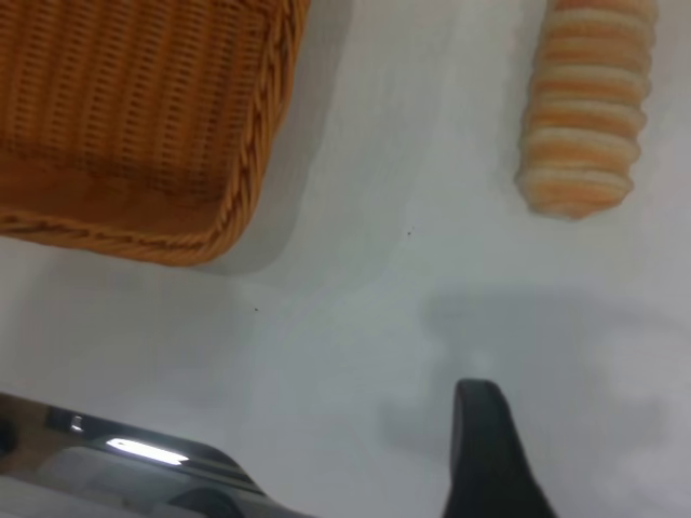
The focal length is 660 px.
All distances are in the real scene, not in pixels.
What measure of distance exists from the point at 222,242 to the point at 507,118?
0.630ft

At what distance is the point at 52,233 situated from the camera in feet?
0.990

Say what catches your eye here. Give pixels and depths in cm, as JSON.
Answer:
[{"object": "bread", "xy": [583, 107], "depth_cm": 34.7}]

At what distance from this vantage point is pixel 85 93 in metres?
0.402

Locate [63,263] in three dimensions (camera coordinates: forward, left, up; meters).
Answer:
(0.410, 0.171, 0.000)

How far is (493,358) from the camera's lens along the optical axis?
38.2cm

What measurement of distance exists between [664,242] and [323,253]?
0.642 ft

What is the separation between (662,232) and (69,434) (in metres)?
0.369

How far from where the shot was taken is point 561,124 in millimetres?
350

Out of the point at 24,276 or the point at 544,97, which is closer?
the point at 544,97

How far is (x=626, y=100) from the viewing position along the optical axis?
0.347m

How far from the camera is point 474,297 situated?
385 millimetres

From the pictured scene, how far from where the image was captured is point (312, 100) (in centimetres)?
40.3

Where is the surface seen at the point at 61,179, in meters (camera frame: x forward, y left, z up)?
(0.383, 0.161, 0.049)

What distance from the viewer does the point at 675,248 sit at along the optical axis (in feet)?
1.236

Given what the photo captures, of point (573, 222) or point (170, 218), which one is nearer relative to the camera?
point (170, 218)

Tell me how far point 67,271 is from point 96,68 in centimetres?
12.6

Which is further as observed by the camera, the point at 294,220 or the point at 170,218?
the point at 294,220
